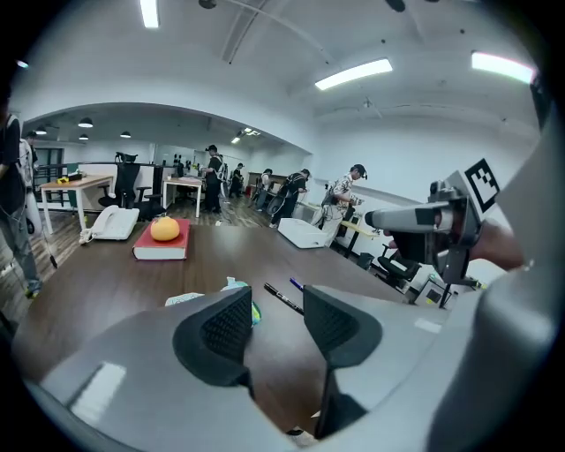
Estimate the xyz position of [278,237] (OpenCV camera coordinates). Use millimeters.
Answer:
(2, 81, 779)

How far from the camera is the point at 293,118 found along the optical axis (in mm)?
2742

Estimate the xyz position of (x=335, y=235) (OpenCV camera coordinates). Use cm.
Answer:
(99.9, 21.2, 222.9)

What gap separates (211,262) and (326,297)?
435 mm

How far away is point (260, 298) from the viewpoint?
1.066 ft

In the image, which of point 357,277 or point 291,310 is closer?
point 291,310

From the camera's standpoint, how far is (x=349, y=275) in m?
0.523

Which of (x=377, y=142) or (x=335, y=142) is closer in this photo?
(x=377, y=142)

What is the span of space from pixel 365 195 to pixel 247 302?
3.205m

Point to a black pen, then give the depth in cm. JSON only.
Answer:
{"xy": [283, 298], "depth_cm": 33.7}

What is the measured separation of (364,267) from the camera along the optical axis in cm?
211.7

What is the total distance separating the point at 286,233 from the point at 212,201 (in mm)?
3057

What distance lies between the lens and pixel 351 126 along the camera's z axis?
2.556 m

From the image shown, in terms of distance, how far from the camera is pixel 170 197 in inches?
107.72

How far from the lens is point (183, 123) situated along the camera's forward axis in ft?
12.299

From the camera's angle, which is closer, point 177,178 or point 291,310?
point 291,310

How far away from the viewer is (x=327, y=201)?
1997 millimetres

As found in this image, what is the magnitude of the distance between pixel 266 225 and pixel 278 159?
9.031ft

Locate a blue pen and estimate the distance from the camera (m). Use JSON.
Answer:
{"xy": [296, 284], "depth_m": 0.406}
